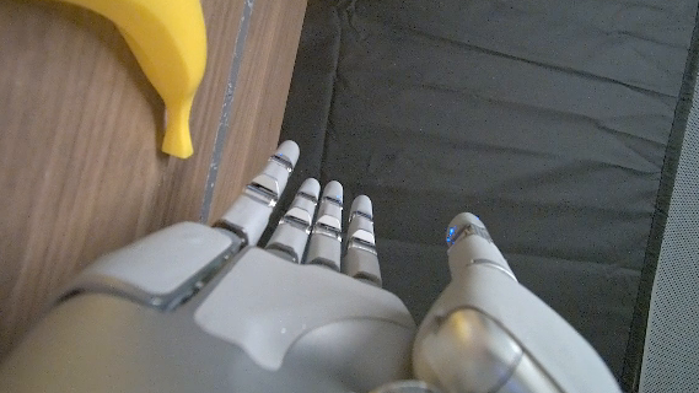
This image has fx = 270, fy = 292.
Where in the image can you see the yellow toy banana?
(133,27)
